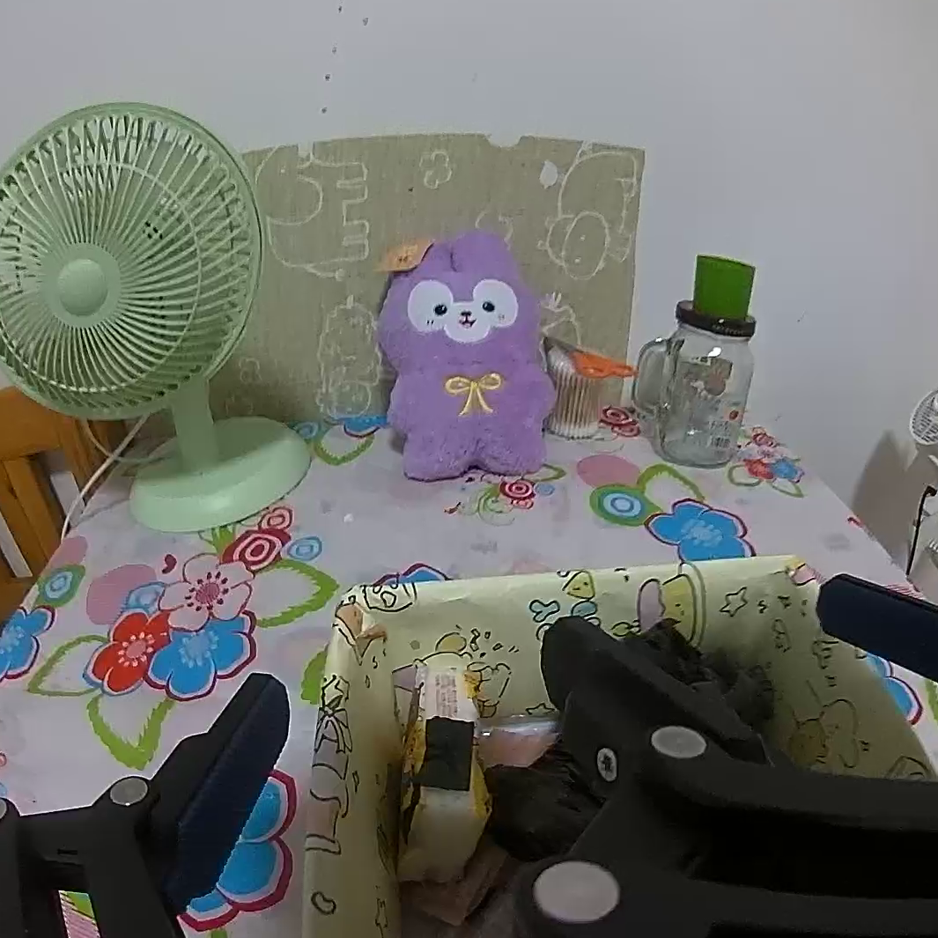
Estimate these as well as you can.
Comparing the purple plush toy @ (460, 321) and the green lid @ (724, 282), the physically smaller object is the green lid.
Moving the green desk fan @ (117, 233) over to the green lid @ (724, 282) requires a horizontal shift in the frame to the right.
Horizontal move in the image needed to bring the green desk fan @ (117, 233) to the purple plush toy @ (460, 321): right.
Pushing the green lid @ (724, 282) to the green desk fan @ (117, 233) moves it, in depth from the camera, closer
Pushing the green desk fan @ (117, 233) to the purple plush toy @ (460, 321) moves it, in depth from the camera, farther
